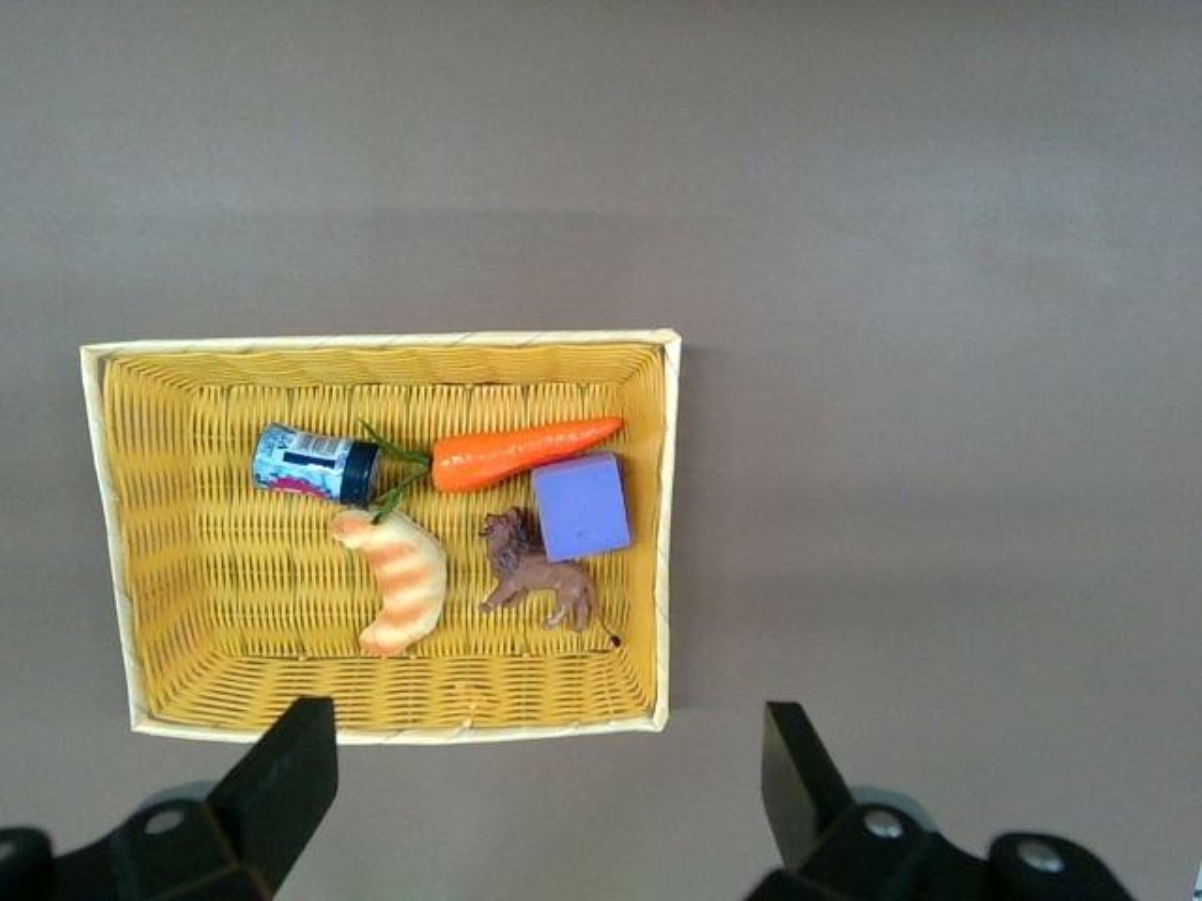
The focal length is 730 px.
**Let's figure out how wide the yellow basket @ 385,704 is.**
around 384 millimeters

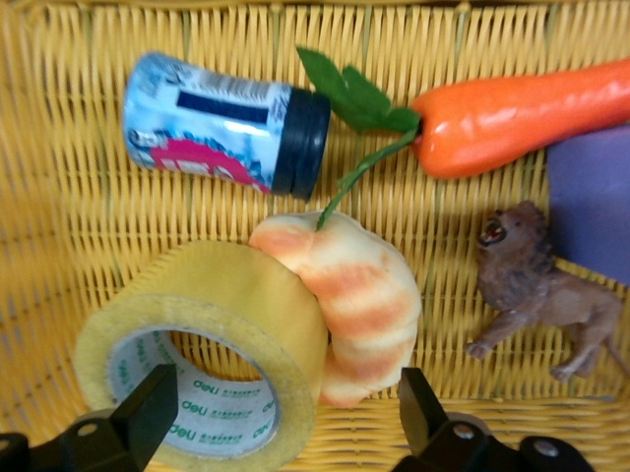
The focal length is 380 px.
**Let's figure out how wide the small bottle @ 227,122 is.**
around 41 millimeters

